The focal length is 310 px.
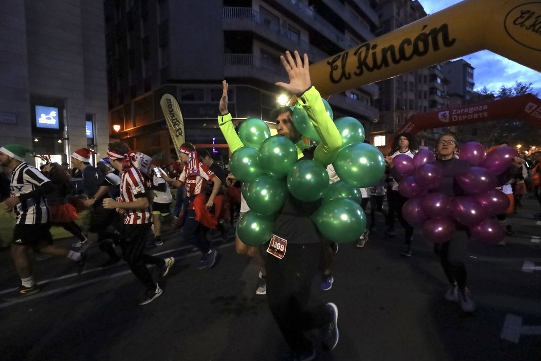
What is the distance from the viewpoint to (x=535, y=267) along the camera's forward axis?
455 centimetres

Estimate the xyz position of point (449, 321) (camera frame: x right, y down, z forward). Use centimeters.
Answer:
(175, 138, 303)

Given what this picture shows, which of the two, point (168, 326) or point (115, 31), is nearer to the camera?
point (168, 326)

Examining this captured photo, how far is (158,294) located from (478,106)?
1027cm

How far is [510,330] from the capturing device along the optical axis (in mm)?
2841

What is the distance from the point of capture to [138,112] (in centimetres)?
2263

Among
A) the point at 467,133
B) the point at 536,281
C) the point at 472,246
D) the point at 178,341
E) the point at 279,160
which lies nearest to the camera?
the point at 279,160

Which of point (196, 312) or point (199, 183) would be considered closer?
point (196, 312)

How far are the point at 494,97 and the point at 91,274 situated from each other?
36740 mm

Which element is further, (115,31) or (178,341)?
(115,31)

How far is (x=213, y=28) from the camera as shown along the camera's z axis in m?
18.7

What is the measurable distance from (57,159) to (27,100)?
3008 mm

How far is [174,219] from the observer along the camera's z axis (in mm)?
7950

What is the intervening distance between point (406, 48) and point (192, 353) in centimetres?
366

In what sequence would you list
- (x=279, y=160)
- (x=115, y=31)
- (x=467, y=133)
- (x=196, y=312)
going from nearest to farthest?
1. (x=279, y=160)
2. (x=196, y=312)
3. (x=115, y=31)
4. (x=467, y=133)

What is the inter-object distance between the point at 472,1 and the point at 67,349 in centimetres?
496

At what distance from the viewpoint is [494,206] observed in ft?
10.5

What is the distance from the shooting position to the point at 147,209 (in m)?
3.67

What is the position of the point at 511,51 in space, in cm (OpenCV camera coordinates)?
(223, -119, 283)

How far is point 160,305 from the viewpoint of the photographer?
3.54 m

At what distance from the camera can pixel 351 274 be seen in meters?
4.36

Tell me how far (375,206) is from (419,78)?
2095 inches

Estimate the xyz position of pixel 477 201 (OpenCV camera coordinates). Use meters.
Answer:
(2.15, 0.22, 3.20)
